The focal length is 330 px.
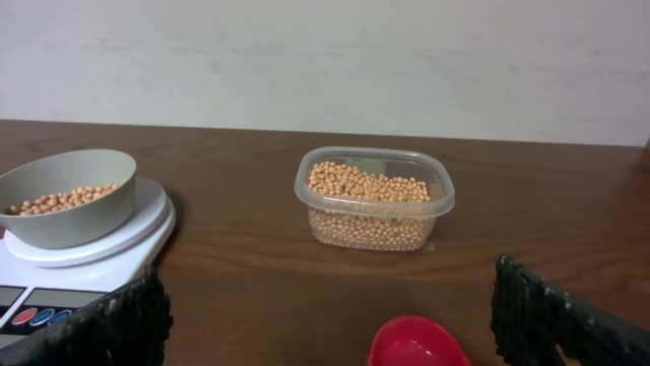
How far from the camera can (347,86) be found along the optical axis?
0.580 m

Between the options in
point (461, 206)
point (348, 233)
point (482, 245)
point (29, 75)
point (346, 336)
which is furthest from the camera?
point (29, 75)

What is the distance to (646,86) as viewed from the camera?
1.839 feet

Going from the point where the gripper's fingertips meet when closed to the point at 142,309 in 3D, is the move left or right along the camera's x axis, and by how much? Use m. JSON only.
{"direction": "left", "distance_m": 0.047}

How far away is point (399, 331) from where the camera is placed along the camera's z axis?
0.242 m

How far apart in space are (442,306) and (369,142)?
0.350 m

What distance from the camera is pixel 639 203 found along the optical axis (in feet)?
1.446

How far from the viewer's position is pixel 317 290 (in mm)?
309

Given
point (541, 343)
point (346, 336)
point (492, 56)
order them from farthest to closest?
point (492, 56) > point (346, 336) > point (541, 343)

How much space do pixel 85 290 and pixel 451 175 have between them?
0.468 meters

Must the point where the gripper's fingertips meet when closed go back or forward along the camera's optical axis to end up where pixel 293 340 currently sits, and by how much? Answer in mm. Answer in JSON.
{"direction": "forward", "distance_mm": 171}

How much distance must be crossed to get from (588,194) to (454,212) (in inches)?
8.33

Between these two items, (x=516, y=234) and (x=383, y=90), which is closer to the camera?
(x=516, y=234)

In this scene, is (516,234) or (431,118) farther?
(431,118)

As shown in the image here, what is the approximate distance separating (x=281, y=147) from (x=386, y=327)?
1.267ft

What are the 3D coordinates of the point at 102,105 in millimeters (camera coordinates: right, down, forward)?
(-415, -144, 616)

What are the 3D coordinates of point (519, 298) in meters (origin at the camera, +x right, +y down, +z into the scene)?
(0.047, 0.028, 0.077)

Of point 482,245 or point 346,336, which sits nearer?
point 346,336

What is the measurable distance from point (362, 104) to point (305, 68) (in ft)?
0.389

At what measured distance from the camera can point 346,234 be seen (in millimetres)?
338

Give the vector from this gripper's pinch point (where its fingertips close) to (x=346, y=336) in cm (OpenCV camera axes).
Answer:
(2.1, 9.2, 17.5)

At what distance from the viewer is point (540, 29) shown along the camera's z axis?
1.712 ft

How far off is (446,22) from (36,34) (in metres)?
0.687

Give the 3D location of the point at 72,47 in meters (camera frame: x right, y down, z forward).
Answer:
(-0.432, -0.232, 0.565)

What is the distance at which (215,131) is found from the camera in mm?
627

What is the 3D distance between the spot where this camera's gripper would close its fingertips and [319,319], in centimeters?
20.6

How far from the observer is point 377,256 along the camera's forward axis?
34.9cm
